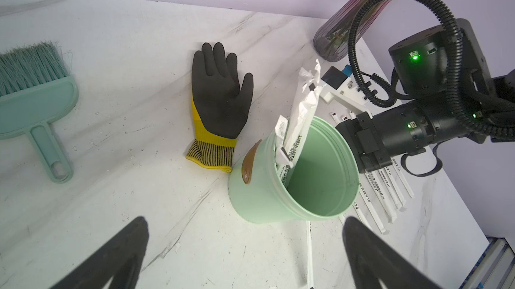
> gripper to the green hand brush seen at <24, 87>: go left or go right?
Left, that's it.
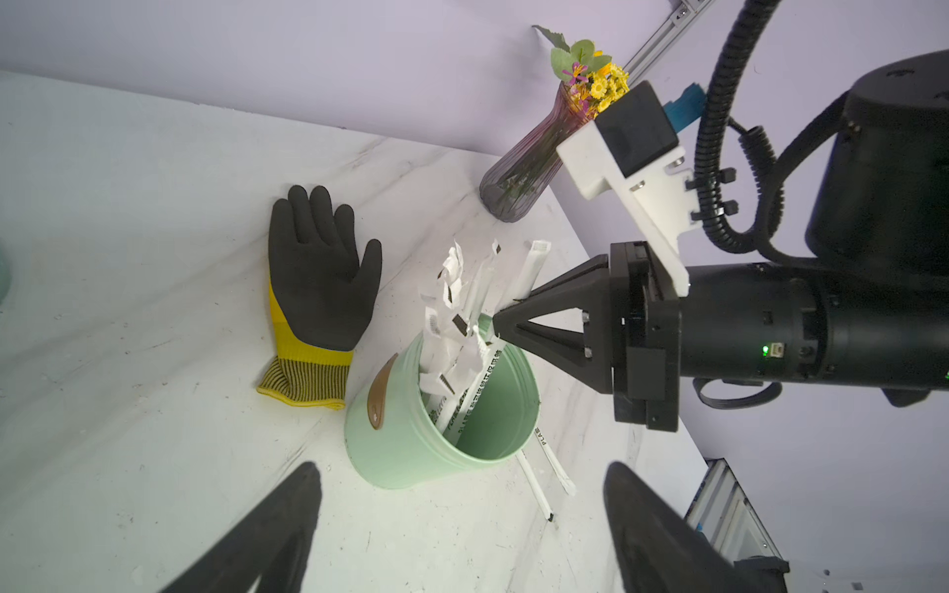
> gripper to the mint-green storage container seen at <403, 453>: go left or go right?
Left, that's it.
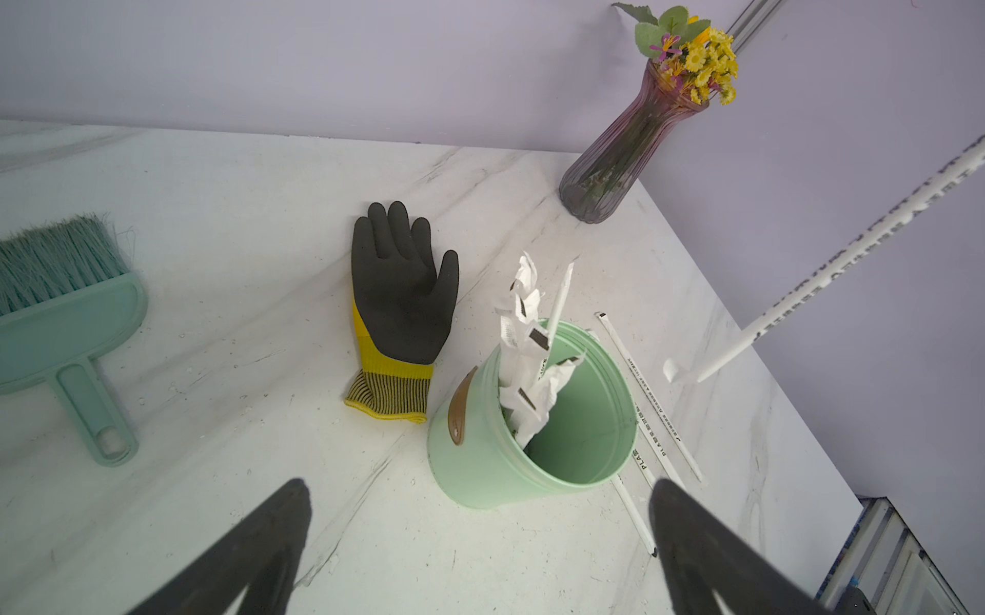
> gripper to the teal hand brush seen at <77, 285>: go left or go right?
Left, that's it.
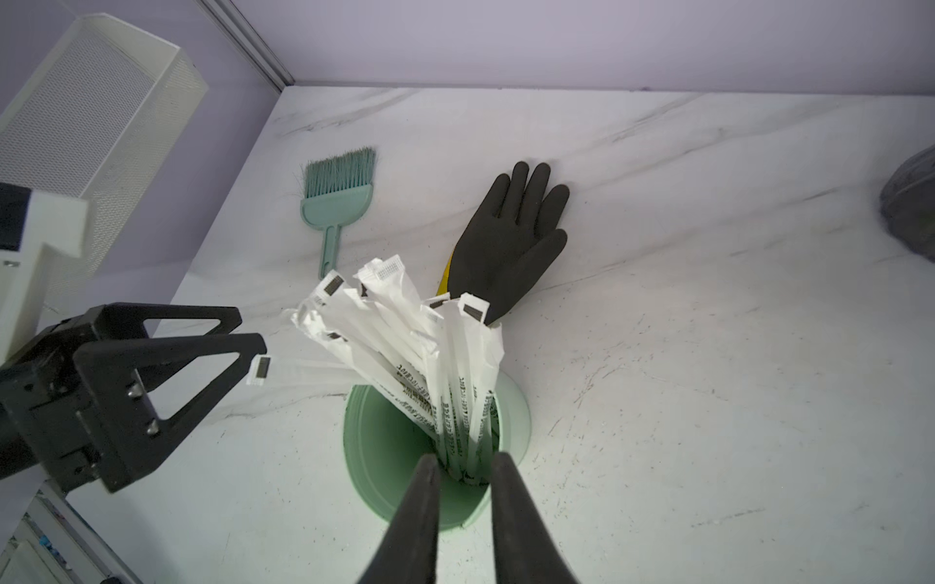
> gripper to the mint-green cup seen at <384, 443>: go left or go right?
Left, that's it.
